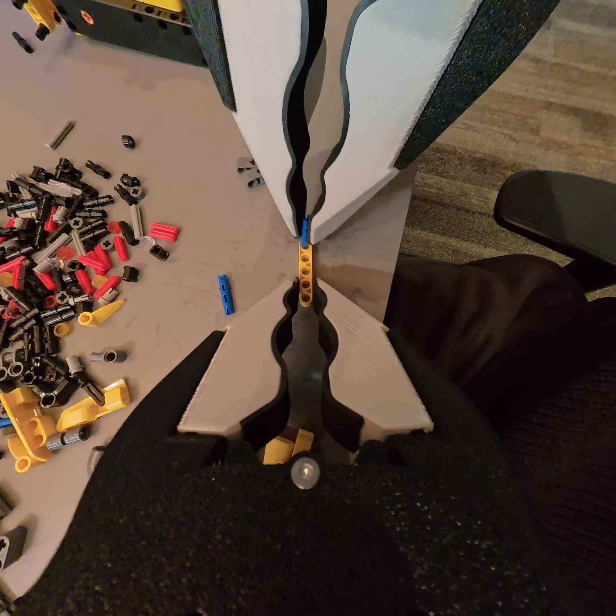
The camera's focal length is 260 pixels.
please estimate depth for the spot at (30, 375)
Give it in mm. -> 139 millimetres
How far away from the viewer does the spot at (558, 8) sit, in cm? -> 122.4 centimetres
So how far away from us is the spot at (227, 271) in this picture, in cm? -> 15.8 centimetres
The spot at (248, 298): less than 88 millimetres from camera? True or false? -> false
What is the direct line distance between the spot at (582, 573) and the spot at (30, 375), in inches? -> 11.8 inches
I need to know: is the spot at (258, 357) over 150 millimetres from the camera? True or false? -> false
